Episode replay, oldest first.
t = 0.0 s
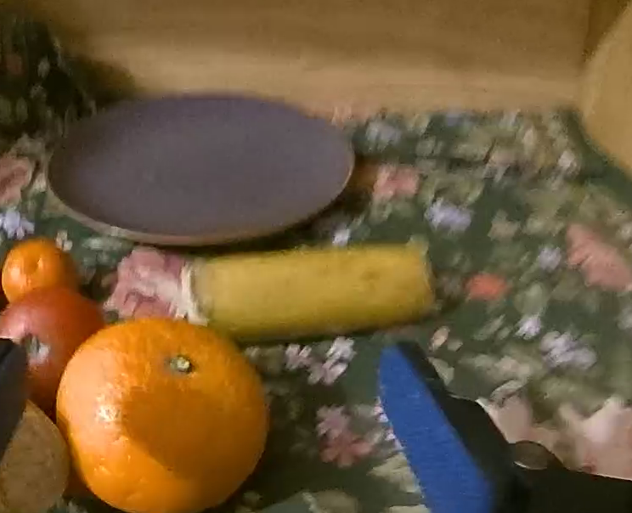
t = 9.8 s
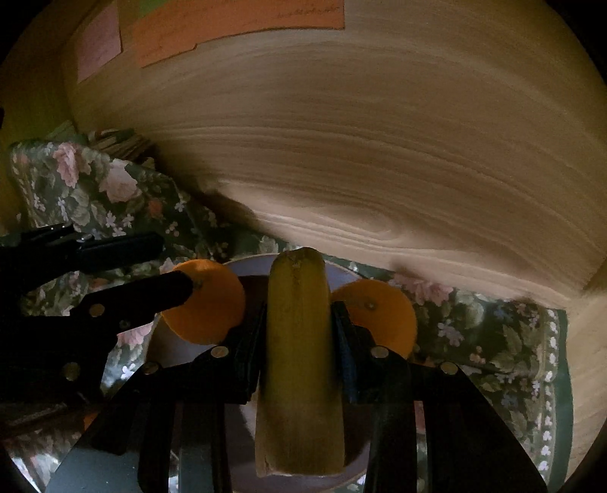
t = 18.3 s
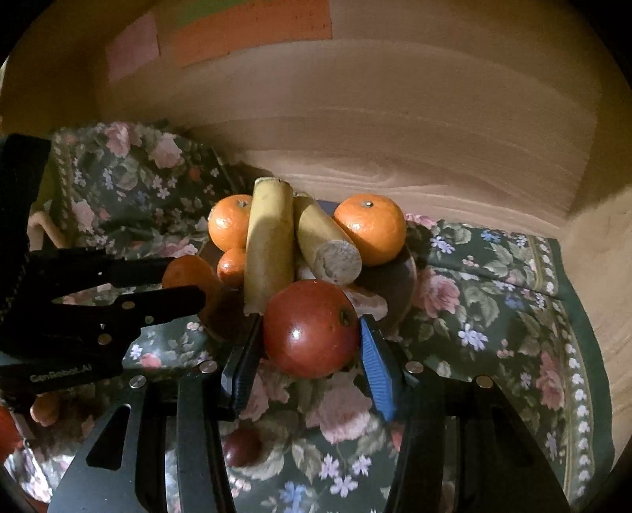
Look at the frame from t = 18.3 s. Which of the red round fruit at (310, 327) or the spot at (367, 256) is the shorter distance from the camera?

the red round fruit at (310, 327)

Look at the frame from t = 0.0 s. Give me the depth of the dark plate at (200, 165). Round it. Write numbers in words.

thirty-four centimetres

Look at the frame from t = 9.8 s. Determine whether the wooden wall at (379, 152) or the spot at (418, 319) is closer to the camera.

the wooden wall at (379, 152)

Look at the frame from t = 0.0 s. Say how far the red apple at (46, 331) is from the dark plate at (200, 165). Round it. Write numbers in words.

nineteen centimetres

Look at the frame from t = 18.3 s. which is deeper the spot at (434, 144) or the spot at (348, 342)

the spot at (434, 144)

